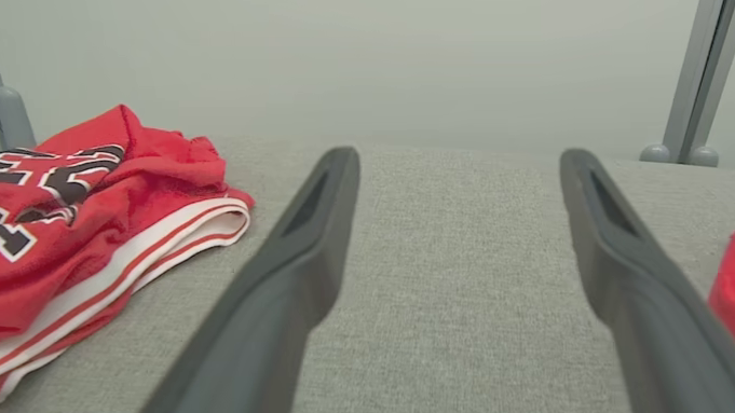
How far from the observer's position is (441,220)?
0.337 metres

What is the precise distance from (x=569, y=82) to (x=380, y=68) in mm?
251

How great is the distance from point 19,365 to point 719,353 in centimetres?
26.8

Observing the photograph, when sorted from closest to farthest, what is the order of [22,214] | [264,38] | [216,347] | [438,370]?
[216,347], [438,370], [22,214], [264,38]

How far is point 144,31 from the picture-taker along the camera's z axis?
746mm

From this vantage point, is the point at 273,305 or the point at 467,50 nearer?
the point at 273,305

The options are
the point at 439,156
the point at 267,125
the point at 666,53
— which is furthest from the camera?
the point at 267,125

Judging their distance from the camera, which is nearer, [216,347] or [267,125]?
[216,347]

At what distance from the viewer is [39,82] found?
837mm

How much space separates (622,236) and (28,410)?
25.7 centimetres

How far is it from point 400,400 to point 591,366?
86 mm

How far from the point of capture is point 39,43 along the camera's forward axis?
2.617 feet

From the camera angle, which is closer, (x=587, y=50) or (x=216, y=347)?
(x=216, y=347)

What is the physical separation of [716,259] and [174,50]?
2.304 ft

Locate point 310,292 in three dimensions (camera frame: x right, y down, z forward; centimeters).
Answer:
(-0.8, 1.3, 8.4)

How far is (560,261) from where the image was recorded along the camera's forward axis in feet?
0.962

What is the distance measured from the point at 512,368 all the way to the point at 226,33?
2.028 ft

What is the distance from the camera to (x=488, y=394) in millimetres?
231

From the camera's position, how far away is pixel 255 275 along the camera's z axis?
0.081 m

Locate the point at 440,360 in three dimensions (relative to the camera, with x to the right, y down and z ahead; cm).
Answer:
(3.4, 6.9, 24.7)

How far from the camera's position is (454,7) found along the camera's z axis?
0.624 meters

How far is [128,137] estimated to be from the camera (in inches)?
15.27

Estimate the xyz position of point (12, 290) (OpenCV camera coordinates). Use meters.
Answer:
(-0.145, 0.034, 0.254)
